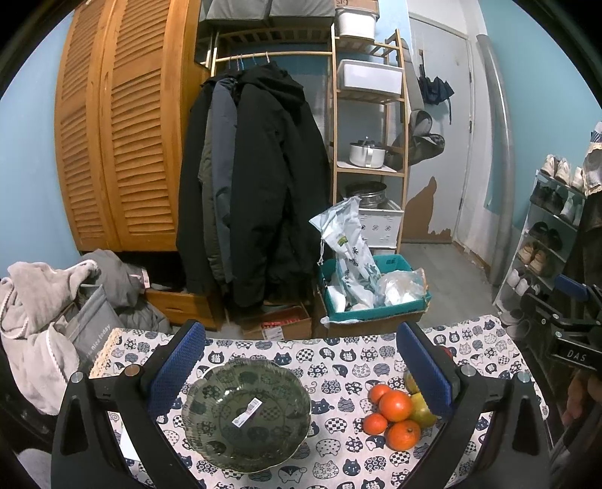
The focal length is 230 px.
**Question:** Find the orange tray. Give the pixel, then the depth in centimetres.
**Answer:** Orange tray not visible.

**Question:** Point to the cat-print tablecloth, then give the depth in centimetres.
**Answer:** (339, 361), 47 centimetres

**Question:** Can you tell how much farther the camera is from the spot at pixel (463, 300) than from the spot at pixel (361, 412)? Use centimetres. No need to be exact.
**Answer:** 80

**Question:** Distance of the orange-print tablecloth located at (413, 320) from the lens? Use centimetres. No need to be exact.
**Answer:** Not in the image.

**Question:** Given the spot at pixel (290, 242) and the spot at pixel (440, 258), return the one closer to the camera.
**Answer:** spot at pixel (290, 242)

